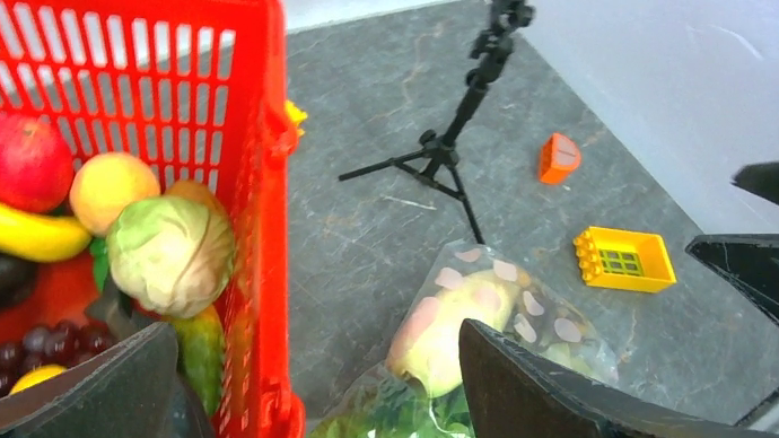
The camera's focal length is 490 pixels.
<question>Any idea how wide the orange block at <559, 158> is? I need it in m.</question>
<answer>0.063 m, roughly.</answer>
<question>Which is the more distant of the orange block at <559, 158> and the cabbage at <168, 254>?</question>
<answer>The orange block is farther.</answer>
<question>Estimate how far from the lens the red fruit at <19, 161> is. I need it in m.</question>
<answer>It's about 0.382 m away.</answer>
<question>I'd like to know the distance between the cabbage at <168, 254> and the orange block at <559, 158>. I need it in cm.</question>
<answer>51.5 cm</answer>
